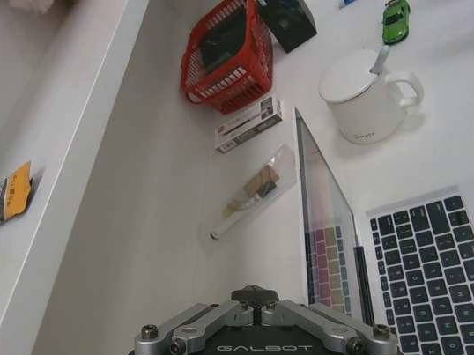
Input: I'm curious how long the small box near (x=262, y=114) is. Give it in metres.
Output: Approximately 0.151m.
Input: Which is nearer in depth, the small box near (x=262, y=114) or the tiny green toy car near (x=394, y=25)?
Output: The tiny green toy car.
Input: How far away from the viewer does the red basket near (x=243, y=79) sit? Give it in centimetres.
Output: Approximately 66.4cm.
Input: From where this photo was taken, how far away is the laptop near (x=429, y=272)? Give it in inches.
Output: Approximately 14.2in.
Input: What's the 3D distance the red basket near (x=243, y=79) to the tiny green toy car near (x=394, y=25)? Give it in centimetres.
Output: Approximately 26.7cm.
